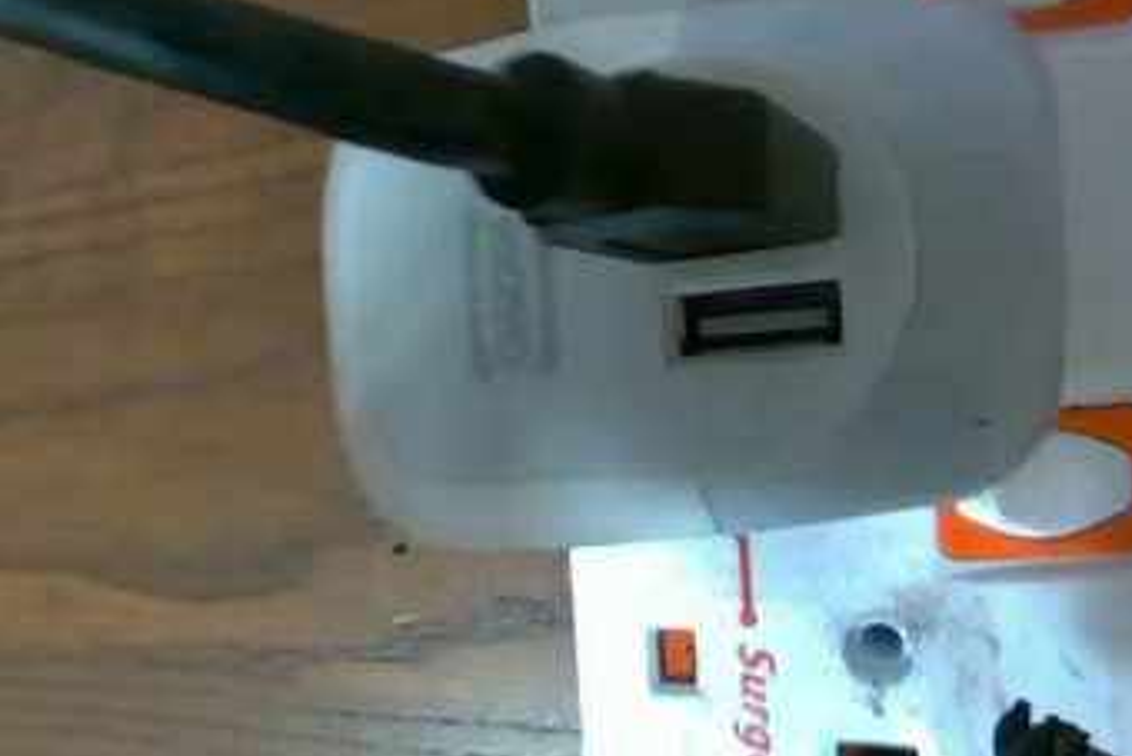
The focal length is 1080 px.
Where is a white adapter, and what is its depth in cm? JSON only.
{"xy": [594, 397], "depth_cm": 9.6}
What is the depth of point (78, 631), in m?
0.211
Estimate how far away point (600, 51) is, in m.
0.095
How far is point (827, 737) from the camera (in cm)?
12.2
